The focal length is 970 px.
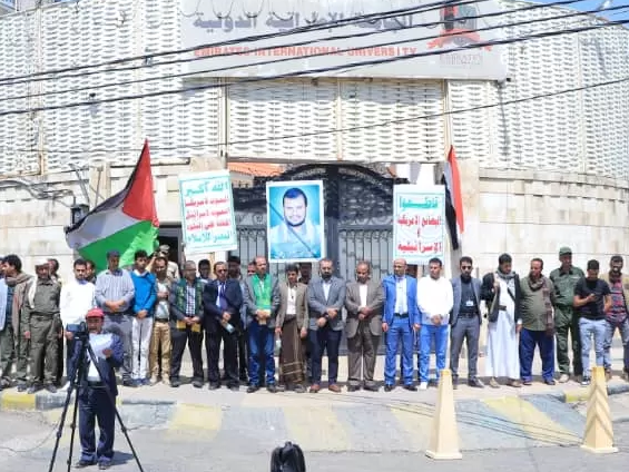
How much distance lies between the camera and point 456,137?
17.1 metres

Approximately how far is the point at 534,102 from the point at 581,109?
1163mm

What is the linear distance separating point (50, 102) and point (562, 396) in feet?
34.2

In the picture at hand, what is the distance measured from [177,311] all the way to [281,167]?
444cm

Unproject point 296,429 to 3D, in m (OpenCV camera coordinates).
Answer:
(-0.21, 2.18, 11.19)

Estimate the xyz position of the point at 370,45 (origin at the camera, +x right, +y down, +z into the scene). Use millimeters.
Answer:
(969, -3334, 17011)

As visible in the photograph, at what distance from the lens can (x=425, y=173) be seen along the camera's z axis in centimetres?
1691

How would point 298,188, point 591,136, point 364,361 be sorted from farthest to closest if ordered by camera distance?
point 591,136
point 298,188
point 364,361

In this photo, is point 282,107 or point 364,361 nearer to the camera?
point 364,361

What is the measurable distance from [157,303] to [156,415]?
6.58ft

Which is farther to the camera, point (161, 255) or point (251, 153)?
point (251, 153)

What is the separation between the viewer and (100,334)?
9343mm

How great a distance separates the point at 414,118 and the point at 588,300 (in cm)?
496

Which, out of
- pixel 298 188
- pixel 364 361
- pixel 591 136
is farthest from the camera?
pixel 591 136

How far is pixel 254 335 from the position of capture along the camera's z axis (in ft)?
42.4

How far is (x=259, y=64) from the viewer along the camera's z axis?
16.3 metres

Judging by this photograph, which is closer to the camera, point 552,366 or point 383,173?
point 552,366

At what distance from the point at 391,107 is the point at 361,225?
2.29 metres

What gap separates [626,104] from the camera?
1971cm

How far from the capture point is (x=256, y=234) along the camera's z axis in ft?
53.4

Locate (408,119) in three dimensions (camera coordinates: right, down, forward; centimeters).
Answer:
(163, -204, 1716)

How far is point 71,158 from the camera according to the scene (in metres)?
17.5

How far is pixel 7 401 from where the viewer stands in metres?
12.3
